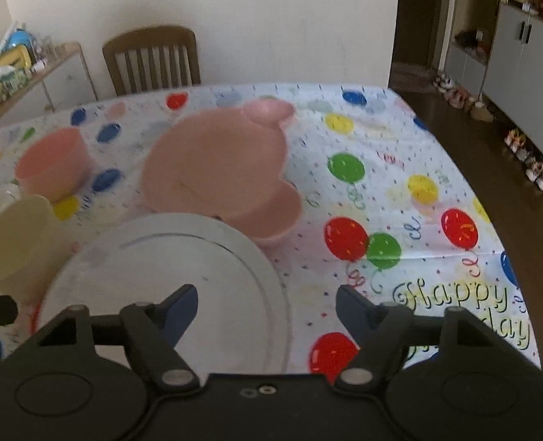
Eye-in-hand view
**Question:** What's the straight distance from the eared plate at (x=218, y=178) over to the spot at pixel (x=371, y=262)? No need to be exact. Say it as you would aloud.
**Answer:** nineteen centimetres

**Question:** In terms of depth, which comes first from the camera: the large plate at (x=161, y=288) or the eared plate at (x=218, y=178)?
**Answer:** the large plate

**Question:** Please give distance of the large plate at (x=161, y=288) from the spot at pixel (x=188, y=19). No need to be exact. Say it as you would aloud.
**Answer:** one hundred nine centimetres

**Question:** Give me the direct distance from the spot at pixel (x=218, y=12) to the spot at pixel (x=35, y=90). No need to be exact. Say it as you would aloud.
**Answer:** seventy-two centimetres

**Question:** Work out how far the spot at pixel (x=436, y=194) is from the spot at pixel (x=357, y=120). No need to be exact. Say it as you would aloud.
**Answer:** seventeen centimetres

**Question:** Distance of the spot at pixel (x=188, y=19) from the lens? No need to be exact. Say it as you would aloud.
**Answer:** ninety-four centimetres

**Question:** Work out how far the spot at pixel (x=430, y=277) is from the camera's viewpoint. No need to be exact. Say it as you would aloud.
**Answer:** twenty-four centimetres

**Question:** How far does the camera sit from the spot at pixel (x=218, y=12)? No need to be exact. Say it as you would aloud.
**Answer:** ninety-two centimetres

